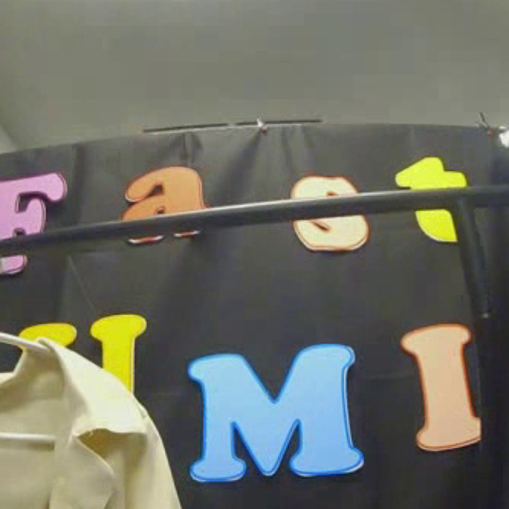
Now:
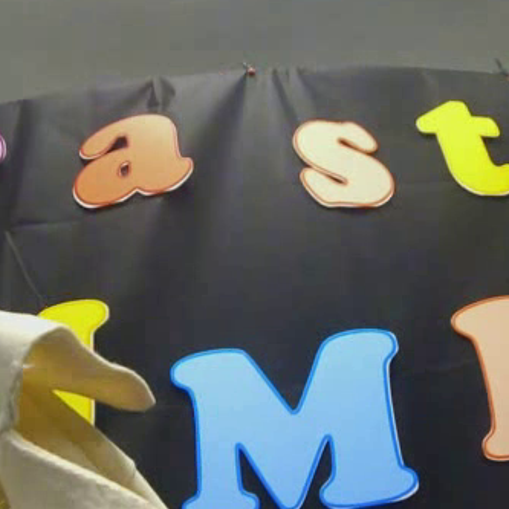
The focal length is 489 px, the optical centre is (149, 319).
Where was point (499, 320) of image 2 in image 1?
[439, 342]
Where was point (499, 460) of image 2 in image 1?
[428, 450]
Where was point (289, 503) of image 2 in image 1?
[267, 468]
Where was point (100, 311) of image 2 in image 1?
[139, 323]
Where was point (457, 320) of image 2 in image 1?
[406, 341]
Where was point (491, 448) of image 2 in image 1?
[423, 440]
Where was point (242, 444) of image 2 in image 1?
[236, 423]
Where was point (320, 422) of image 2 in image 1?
[293, 410]
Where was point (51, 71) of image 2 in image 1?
[91, 87]
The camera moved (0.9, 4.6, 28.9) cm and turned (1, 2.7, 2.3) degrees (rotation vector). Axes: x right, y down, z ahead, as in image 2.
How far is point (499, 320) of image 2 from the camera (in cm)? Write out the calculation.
Same point in image 1: (439, 342)
Lens distortion: too large to triangulate
Depth by eye ≈ 62.5 cm
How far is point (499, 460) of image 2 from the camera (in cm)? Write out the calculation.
Same point in image 1: (428, 450)
Lens distortion: too large to triangulate
Depth by eye ≈ 55.1 cm
